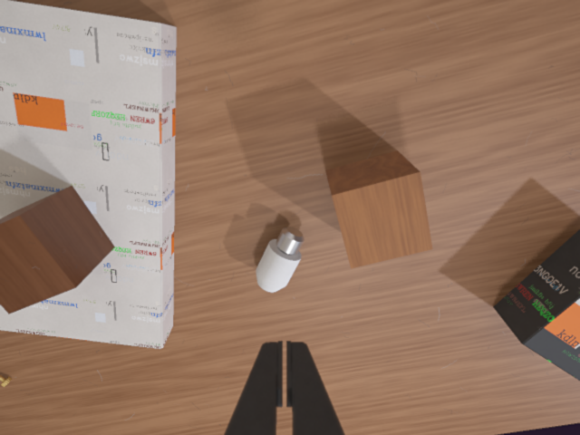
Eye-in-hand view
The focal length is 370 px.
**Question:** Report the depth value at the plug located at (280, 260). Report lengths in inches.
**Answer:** 8.7 in.

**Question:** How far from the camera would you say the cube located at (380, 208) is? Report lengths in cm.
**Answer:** 18.4 cm.

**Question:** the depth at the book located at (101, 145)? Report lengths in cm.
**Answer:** 19.4 cm.

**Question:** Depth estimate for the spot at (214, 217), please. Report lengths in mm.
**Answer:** 235 mm.

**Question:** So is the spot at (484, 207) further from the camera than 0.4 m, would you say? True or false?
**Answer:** False.

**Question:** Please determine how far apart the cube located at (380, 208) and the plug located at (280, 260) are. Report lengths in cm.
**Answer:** 7.0 cm.

